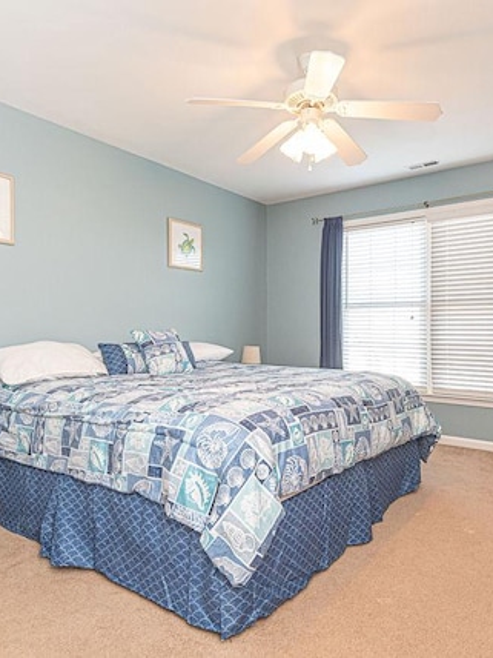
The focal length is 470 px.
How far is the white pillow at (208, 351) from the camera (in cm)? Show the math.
Endpoints: (191, 351), (233, 351)
True span ≈ 38.0 cm
Span in pixels = 233 - 191 = 42 px
Distance from the camera = focal length × true span / span in pixels = 470 × 38.0 / 42 = 425.2 cm
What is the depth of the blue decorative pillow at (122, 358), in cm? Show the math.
Endpoints: (101, 358), (143, 359)
True span ≈ 30.6 cm
Span in pixels = √((143 - 101)² + (359 - 358)²) = 42 px
Distance from the camera = focal length × true span / span in pixels = 470 × 30.6 / 42 = 342.4 cm
